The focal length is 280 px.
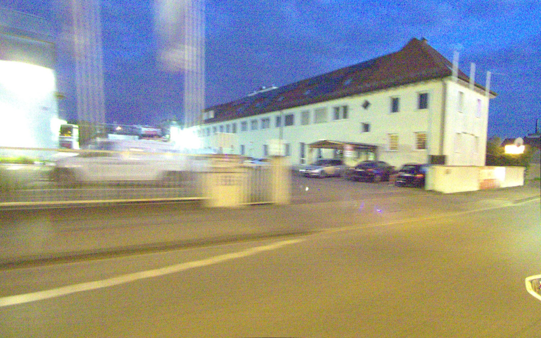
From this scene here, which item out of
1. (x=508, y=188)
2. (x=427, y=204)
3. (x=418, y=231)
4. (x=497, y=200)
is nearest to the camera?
(x=418, y=231)

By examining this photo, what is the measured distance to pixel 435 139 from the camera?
2025 centimetres

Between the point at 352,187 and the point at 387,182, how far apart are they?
18.0 ft

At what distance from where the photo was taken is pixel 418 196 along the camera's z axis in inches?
506

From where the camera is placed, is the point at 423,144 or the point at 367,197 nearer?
the point at 367,197

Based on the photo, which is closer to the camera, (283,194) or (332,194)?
(283,194)

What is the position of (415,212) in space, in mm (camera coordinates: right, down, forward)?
(4841, 1360, 9378)

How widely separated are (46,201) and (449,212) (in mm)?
12588

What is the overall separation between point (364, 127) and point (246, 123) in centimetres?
2044

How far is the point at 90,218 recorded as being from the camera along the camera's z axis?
20.8 ft

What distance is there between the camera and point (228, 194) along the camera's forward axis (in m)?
8.01

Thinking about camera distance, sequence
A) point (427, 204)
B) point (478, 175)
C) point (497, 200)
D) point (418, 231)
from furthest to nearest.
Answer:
point (478, 175)
point (497, 200)
point (427, 204)
point (418, 231)

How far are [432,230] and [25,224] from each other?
30.1ft

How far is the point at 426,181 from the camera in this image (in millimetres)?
15726

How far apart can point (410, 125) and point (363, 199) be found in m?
13.7

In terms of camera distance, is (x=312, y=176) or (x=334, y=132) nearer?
(x=312, y=176)

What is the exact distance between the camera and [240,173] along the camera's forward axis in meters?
8.17

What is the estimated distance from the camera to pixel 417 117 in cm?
2127

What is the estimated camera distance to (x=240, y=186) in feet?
26.9

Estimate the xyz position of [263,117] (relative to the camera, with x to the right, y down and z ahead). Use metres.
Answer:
(-1.24, -7.04, 37.58)

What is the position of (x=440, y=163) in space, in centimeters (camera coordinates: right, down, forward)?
(885, -37, 1459)

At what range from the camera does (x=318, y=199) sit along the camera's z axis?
1019 cm

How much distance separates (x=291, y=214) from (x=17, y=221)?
624cm
